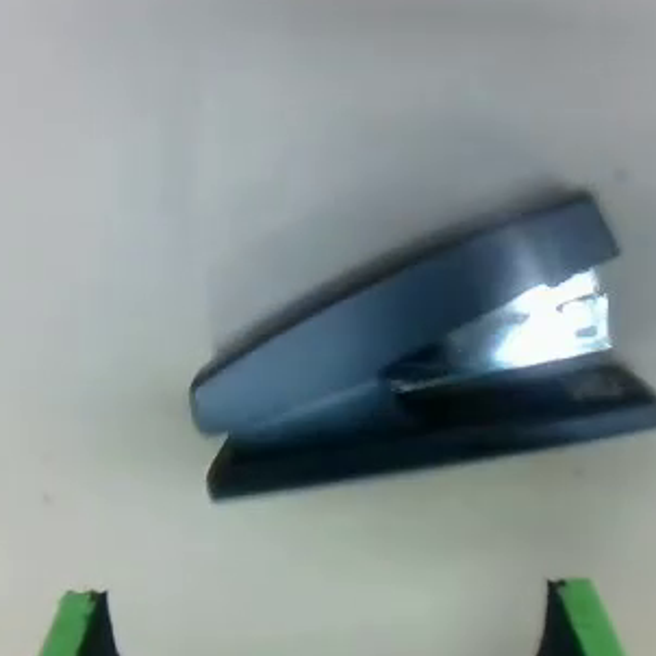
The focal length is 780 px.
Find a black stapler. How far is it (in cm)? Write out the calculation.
Location: (457, 352)
Edges: (191, 399), (606, 313)
Apparent span = √((606 - 191)² + (399 - 313)²) = 424 px
True span ≈ 10.8 cm
Depth = focal length · true span / apparent span = 780 · 10.8 / 424 = 19.9 cm
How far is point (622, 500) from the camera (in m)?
0.224
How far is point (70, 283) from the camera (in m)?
0.221
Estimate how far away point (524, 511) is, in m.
0.228
